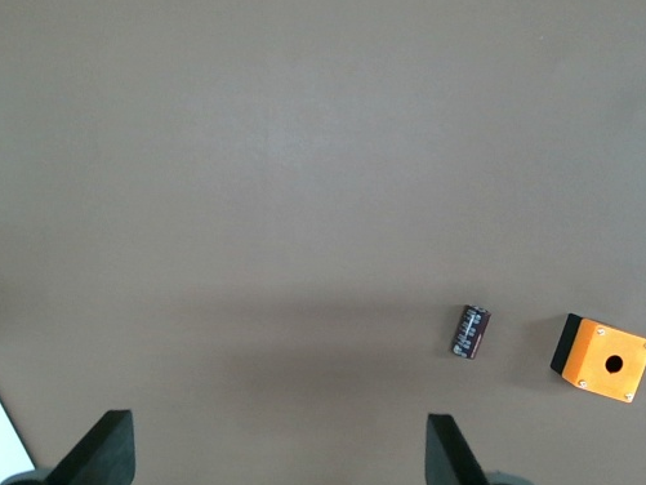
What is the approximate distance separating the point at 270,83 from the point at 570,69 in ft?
1.20

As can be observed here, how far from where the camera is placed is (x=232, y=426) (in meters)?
0.64

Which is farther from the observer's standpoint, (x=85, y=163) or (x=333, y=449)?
(x=333, y=449)

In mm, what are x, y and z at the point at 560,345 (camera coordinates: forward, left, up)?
(634, -302, -131)

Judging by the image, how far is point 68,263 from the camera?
0.61 m

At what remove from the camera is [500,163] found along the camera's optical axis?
0.61m

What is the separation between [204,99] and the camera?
0.60m

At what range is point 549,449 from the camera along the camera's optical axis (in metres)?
0.65

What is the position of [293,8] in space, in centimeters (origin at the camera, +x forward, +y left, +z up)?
(59.2, 3.6, 27.9)

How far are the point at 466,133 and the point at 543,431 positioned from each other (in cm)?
39.7

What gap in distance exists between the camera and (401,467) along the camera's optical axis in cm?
64.8

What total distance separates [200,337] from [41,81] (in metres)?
0.36

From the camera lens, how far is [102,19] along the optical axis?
58.9 centimetres

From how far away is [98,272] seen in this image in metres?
0.62

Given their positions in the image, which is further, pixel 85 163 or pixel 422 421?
pixel 422 421

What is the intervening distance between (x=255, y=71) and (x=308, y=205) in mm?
173

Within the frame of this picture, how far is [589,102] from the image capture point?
1.998 feet

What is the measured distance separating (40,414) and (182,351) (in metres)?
0.20

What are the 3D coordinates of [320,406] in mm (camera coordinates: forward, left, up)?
(638, 4, -211)

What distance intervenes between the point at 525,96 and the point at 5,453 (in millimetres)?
769
